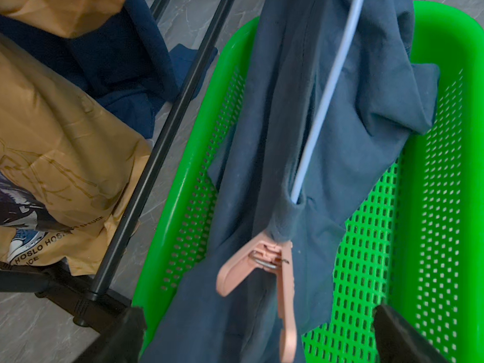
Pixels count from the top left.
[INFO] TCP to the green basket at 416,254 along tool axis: 138 millimetres
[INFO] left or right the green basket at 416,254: right
